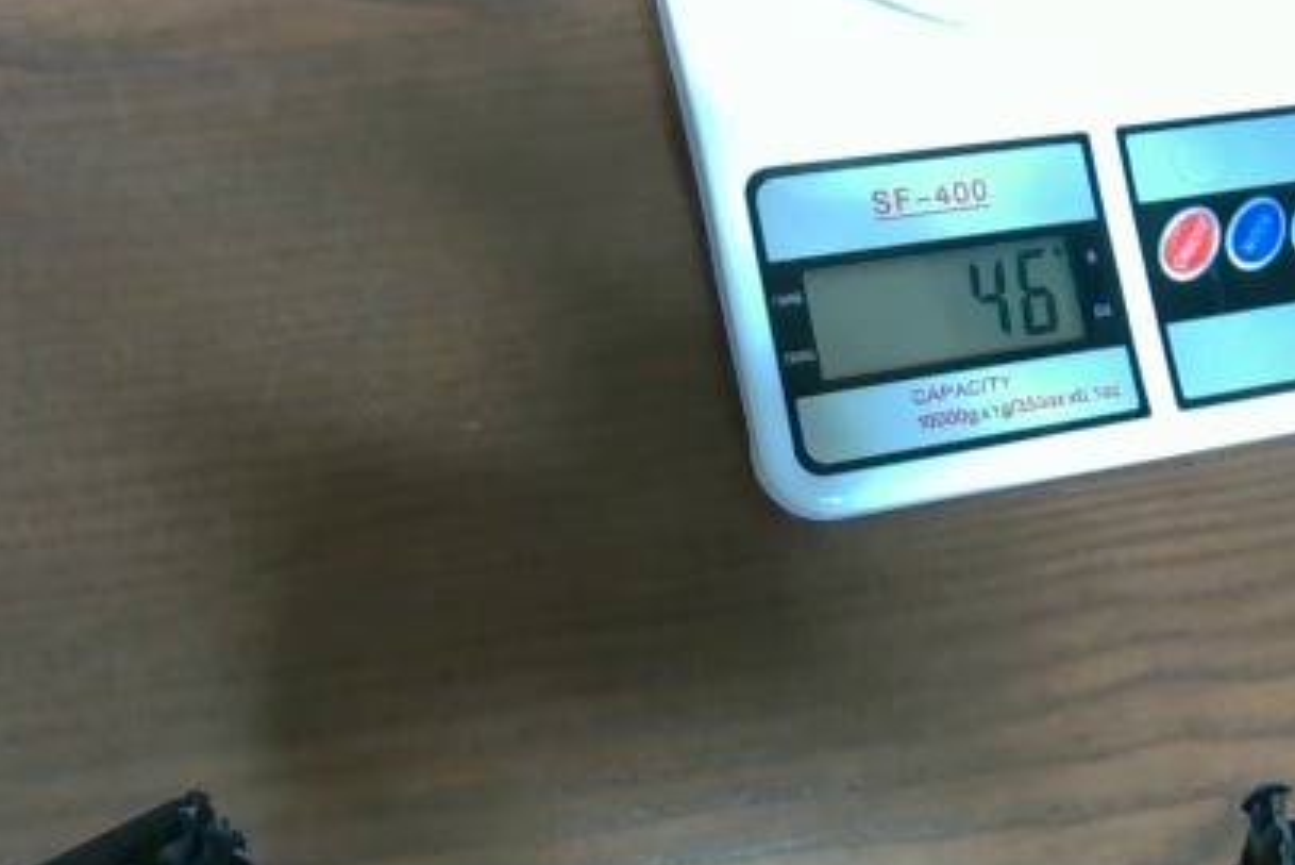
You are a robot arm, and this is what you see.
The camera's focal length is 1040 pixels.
Any idea how wide the display at x=955, y=304 is, in inches?
0.8
Please estimate the real-world length of the display at x=955, y=304, taking its longest visible dimension. Give it in inches.
2.0
what is distance between the display at x=955, y=304 and the white scale at x=1076, y=173
Give it in inches.
1.4
